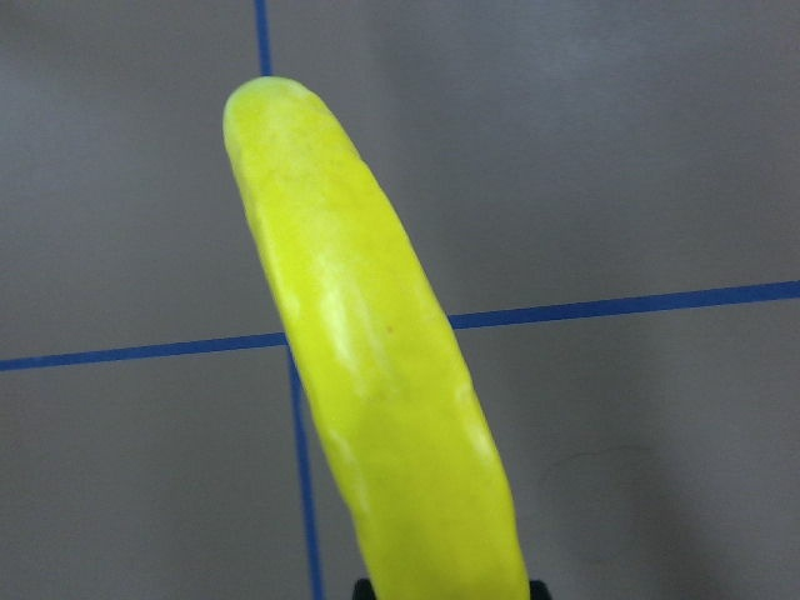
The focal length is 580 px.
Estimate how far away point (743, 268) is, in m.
0.352
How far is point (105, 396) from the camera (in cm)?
50.3
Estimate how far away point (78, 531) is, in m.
0.508
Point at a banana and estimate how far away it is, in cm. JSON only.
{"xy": [413, 456], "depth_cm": 13.1}
